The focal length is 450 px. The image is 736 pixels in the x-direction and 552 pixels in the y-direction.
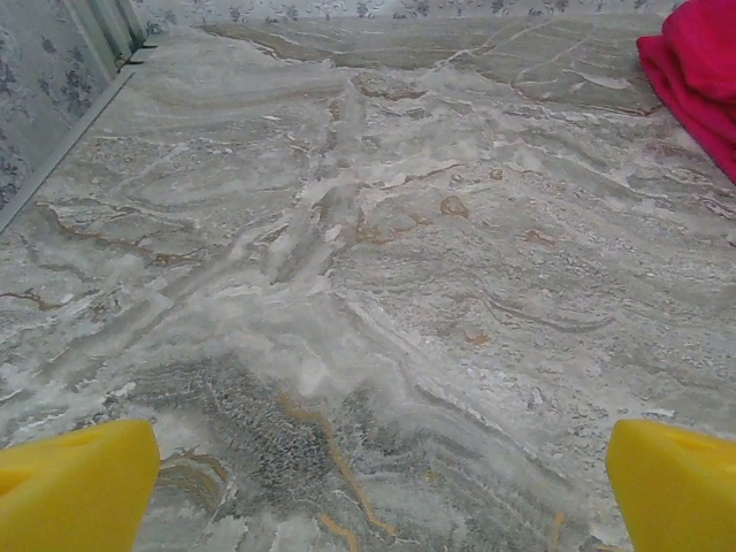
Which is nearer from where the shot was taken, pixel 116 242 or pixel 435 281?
pixel 435 281

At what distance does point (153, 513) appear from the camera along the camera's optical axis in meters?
0.144

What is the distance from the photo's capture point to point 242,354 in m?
0.179

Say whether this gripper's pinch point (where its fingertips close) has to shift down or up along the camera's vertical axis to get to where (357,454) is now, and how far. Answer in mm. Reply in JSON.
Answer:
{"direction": "down", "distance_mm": 25}

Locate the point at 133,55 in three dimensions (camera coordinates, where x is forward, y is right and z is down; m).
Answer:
(0.394, -0.212, -0.195)

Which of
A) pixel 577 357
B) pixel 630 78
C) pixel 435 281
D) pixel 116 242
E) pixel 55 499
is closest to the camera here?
pixel 55 499

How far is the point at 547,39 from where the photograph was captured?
326 millimetres

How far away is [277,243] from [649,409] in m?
0.166

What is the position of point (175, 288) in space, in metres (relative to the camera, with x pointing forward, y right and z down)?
(0.203, -0.089, 0.005)

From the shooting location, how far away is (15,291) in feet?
0.681

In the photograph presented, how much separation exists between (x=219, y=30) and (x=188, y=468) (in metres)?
0.357

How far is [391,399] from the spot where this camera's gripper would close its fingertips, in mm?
71

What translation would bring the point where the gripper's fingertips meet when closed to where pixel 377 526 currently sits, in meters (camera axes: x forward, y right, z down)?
(0.045, 0.000, 0.042)

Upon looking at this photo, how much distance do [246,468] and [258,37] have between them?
335mm

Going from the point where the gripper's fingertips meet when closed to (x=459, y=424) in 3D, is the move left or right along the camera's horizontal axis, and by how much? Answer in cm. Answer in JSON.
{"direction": "right", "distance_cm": 2.8}

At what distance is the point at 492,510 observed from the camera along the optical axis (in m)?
0.139

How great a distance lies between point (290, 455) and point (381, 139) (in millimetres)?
181

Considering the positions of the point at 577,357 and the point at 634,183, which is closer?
the point at 577,357

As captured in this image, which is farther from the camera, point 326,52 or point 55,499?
point 326,52

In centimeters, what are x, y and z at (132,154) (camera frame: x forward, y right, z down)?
(27.1, -14.6, -7.4)

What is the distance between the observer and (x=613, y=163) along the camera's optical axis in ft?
0.773

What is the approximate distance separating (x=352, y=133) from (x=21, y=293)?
0.614ft

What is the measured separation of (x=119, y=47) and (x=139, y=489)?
0.445 metres

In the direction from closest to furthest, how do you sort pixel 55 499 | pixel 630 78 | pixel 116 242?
pixel 55 499 < pixel 116 242 < pixel 630 78

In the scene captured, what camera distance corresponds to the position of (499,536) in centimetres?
13.4

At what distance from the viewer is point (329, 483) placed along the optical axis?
0.147 metres

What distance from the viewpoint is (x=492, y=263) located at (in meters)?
0.199
